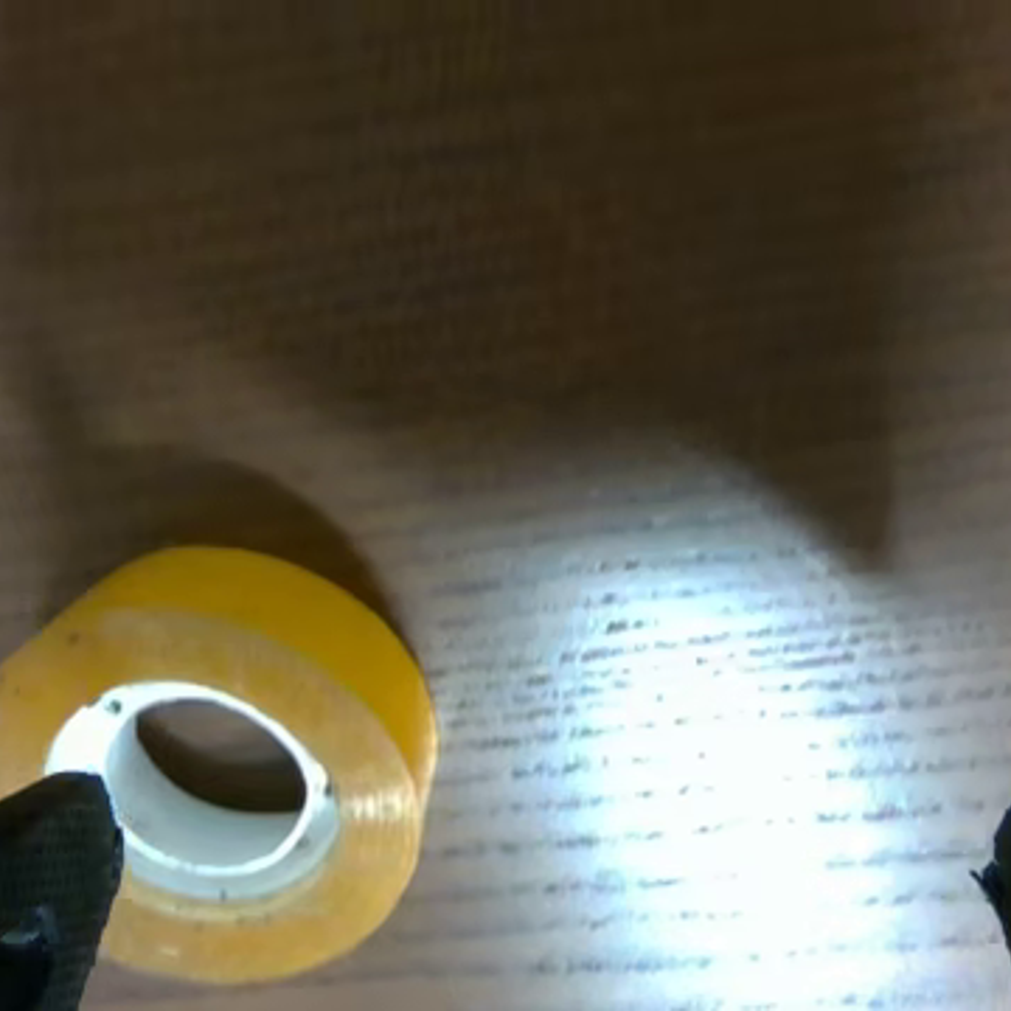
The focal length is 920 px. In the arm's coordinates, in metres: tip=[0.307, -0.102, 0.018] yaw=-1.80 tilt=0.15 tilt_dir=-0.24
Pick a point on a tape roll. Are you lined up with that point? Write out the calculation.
Tape roll: at (214, 644)
Spot straight below the gripper: (534, 683)
Offset right in the picture ≈ -0.035 m
Offset up in the picture ≈ 0.015 m
Picture right, in the arm's axes = (cos(yaw), sin(yaw)) = (cos(-1.80), sin(-1.80)) = (-0.227, -0.974)
Picture up, in the arm's axes = (-sin(yaw), cos(yaw)) = (0.974, -0.227)
Move = offset right × picture right + offset up × picture up = -0.035 × (-0.227, -0.974) + 0.015 × (0.974, -0.227) = (0.023, 0.031) m
Target = tip + move = (0.307, -0.102) + (0.023, 0.031) = (0.330, -0.071) m
Length of the move = √(0.023² + 0.031²) = 0.039 m
Lined up (within 0.02 m)? 0.039 ≥ 0.02, so no
